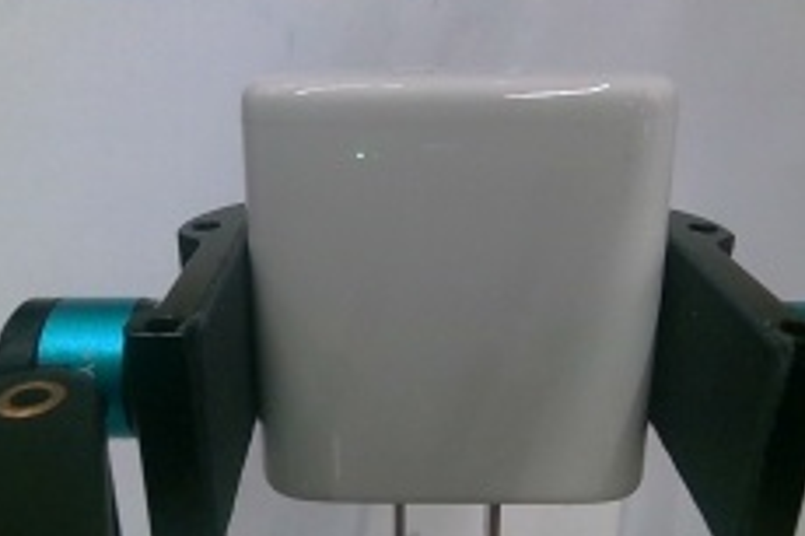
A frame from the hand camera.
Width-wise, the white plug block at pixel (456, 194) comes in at 1.9 in.
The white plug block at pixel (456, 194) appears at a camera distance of 3.5 in.
